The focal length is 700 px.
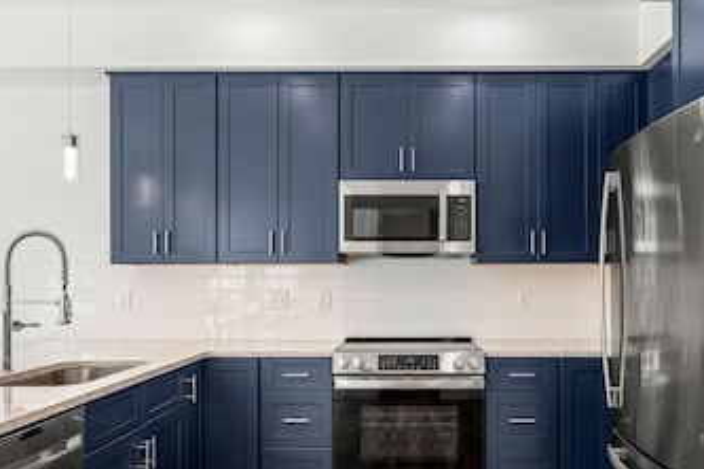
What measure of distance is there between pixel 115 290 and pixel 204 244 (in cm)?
76

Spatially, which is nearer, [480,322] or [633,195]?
[633,195]

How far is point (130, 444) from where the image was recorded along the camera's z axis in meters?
2.77

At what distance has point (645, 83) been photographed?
3.94 m

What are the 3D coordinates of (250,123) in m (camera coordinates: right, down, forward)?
(-0.57, -0.63, 4.08)

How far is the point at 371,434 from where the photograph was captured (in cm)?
356

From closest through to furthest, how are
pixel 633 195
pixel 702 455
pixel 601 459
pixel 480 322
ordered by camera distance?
pixel 702 455 → pixel 633 195 → pixel 601 459 → pixel 480 322

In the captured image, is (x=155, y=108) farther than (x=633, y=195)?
Yes

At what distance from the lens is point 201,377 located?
12.1 feet

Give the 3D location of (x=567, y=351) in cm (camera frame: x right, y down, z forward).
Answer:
(117, 64, 365)

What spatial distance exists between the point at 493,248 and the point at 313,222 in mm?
1041

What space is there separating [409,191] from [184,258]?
4.41 ft

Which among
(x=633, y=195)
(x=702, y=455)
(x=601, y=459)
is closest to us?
(x=702, y=455)

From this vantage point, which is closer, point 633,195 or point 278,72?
point 633,195

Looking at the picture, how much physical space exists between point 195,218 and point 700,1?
2784mm

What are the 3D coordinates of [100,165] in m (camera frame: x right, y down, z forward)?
(-1.54, -0.41, 4.44)

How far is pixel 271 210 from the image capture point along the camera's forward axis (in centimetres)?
405

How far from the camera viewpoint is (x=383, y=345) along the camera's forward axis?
3.73m

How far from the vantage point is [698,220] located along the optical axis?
185cm

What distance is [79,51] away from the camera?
406cm

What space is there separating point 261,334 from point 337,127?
4.41 feet

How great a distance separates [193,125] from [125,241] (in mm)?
773

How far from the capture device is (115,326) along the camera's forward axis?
4.39 meters
